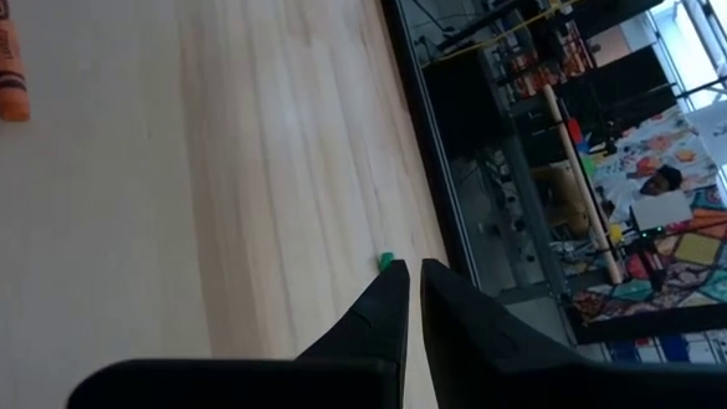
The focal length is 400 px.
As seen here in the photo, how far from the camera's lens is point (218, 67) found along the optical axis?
23.0cm

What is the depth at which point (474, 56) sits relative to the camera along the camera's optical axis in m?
2.254

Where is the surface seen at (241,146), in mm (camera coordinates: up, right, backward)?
(32, -67, -226)

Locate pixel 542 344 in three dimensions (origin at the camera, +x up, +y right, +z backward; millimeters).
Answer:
(-21, 27, -61)

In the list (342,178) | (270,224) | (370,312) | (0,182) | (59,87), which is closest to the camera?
(370,312)

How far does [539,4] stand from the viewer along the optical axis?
2480mm

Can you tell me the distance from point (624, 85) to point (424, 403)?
3194mm

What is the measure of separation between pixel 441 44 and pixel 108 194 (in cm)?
330.4

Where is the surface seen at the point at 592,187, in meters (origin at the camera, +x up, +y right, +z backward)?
(0.100, 1.316, -2.280)

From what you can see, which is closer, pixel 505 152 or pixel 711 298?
pixel 505 152

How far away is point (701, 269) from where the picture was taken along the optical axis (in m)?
2.629

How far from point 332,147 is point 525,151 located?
2.395 metres

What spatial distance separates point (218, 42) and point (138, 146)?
0.305ft

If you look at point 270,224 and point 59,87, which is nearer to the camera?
point 59,87

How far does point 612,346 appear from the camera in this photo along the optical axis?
3.052 m

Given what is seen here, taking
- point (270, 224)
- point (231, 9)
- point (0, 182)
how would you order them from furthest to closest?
point (231, 9)
point (270, 224)
point (0, 182)

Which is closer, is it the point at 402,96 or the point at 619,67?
the point at 402,96

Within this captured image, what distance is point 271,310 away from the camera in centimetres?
20.5

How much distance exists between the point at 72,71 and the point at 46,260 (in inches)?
3.05

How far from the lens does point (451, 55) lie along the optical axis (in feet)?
7.578

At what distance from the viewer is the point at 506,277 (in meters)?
2.705

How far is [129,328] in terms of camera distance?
0.488 ft

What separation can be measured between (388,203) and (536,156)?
2.354 metres
